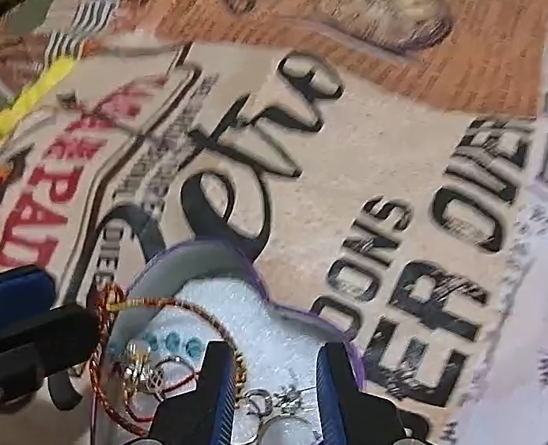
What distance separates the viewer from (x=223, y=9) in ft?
1.330

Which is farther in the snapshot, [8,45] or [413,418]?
[8,45]

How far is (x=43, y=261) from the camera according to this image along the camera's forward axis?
236 millimetres

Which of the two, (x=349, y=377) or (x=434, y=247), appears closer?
(x=349, y=377)

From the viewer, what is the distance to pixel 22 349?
10.8 centimetres

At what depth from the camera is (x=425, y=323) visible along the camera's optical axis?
0.639 ft

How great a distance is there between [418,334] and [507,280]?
0.052 m

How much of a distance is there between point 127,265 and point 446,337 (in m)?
0.151

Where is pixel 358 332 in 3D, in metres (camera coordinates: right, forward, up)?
(0.035, 0.197, -0.045)

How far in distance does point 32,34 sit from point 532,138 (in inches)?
36.62

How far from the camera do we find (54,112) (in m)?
0.323

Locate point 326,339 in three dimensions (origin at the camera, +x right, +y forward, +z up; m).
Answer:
(0.019, 0.175, -0.043)

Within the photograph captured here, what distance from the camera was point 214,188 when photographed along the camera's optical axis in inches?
9.59

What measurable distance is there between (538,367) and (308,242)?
114mm

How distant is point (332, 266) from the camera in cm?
21.1

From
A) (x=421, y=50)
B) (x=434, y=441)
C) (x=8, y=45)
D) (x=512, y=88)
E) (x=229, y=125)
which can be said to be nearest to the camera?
(x=434, y=441)

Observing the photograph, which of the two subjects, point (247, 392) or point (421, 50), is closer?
point (247, 392)

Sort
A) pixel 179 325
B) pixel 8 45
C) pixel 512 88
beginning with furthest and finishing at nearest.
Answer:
pixel 8 45, pixel 512 88, pixel 179 325

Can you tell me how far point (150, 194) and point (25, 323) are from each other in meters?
0.139

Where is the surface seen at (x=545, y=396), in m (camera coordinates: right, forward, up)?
(0.103, 0.156, -0.065)

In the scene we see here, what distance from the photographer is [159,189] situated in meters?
0.246

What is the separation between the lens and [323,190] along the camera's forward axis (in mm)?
241

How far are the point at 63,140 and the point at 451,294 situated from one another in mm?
240
